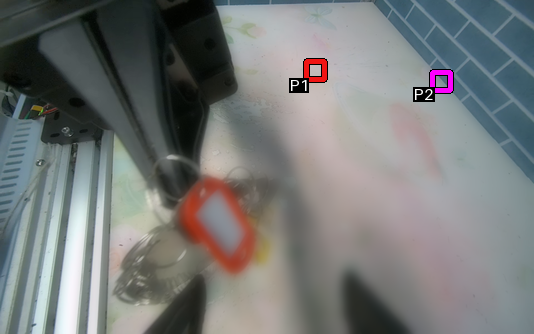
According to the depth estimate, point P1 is 41.6 centimetres from the camera.
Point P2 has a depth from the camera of 46.0 centimetres.
